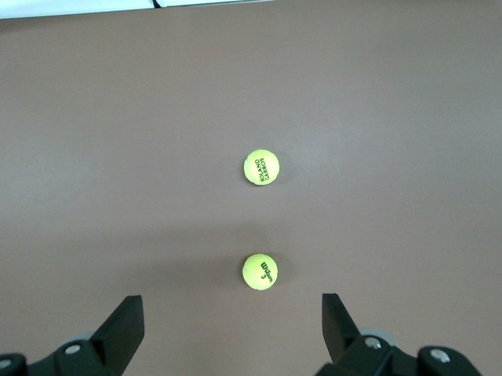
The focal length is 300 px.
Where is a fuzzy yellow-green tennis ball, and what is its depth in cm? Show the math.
Position in the image: (260, 268)
Opposite edges: (260, 254), (260, 290)
Apparent span = 290 - 254 = 36 px
Physical span ≈ 6.6 cm
Distance from the camera = focal length · physical span / apparent span = 300 · 6.6 / 36 = 55.0 cm
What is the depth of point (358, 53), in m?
0.606
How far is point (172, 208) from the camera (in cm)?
62.3
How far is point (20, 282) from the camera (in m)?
0.631
